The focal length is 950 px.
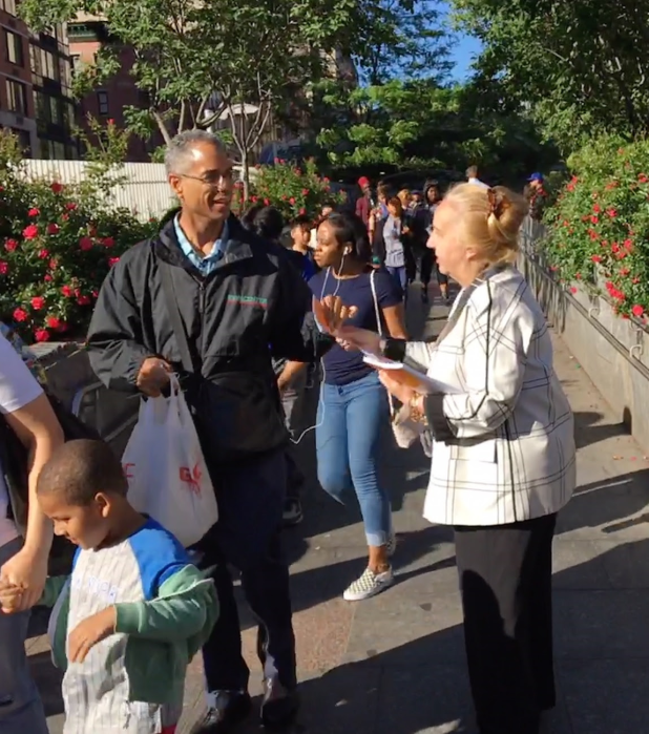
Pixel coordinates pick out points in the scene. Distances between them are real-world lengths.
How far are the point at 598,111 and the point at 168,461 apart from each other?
10259 millimetres

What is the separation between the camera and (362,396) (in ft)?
15.2

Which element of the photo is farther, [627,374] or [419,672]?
[627,374]

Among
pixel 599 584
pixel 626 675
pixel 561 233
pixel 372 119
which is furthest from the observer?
pixel 372 119

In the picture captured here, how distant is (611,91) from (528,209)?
9.64 m

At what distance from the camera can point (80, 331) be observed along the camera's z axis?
22.4ft

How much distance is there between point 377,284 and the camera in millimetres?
4738

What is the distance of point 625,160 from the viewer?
7883mm

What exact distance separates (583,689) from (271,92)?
1495cm

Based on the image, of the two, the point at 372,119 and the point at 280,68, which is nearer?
the point at 280,68

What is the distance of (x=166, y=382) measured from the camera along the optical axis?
306cm

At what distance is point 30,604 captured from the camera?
99.3 inches

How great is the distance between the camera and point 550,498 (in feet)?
9.60

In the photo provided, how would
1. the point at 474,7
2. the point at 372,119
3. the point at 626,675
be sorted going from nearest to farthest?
1. the point at 626,675
2. the point at 474,7
3. the point at 372,119

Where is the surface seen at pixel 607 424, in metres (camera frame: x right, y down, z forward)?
(2.20, 0.45, 7.41)

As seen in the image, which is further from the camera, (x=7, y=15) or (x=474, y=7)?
(x=7, y=15)

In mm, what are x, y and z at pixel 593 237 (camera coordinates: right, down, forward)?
(2118, -1016, 7496)

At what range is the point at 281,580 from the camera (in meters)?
3.44

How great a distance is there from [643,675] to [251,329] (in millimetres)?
2033

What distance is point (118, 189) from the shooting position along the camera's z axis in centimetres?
1381

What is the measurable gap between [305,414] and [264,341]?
4.70 m

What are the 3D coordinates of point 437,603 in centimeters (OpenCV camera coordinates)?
(53, 111, 449)

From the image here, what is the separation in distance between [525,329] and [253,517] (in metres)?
1.18
